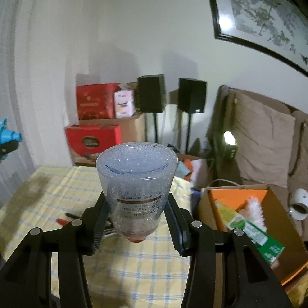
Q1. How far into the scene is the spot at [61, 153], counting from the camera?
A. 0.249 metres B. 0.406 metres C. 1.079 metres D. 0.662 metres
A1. D.

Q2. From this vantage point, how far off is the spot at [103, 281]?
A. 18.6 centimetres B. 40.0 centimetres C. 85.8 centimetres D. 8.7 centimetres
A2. A.

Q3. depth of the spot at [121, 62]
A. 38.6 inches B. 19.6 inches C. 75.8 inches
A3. A.

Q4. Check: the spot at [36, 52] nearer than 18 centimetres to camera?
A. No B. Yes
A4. A.

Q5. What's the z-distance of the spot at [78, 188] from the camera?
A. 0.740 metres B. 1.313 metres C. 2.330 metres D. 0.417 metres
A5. D.

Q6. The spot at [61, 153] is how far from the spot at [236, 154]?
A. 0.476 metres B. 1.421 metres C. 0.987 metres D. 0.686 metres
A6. C.

